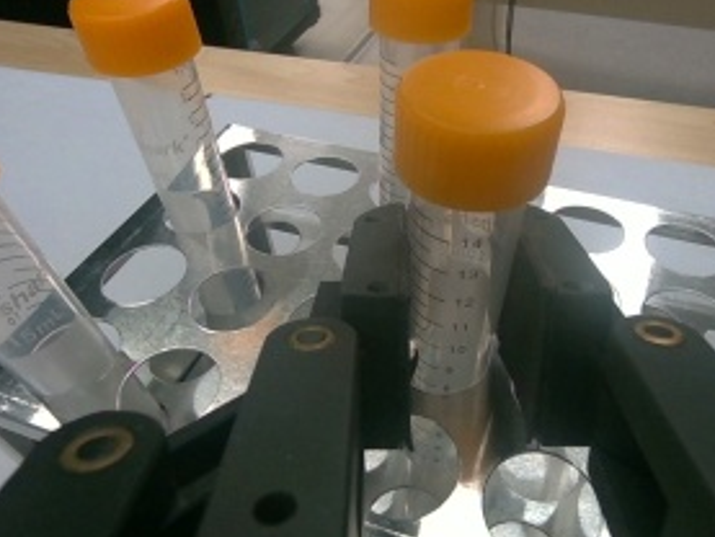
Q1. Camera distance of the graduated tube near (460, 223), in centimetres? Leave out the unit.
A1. 6.5

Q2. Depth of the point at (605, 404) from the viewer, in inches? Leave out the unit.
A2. 3.0

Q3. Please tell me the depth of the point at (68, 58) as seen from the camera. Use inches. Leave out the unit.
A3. 17.2

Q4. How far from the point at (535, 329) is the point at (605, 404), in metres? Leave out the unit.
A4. 0.014

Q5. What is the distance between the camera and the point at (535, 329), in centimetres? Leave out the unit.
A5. 7.8

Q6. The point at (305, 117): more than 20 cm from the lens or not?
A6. yes

